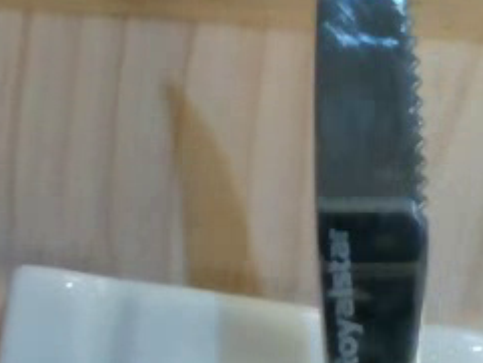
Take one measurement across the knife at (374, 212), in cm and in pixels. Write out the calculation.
Physical size ≈ 1.3 cm
Endpoints: (317, 214), (421, 211)
Size in pixels = √((421 - 317)² + (214 - 211)²) = 104 px
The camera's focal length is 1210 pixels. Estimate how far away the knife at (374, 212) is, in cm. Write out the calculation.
Distance from the camera = focal length × physical size / size in pixels = 1210 × 1.3 / 104 = 15.1 cm
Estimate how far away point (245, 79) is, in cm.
29.3
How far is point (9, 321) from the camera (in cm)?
26.4
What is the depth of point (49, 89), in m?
0.295
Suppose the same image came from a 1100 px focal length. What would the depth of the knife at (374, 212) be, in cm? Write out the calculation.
Distance from the camera = focal length × physical size / size in pixels = 1100 × 1.3 / 104 = 13.8 cm
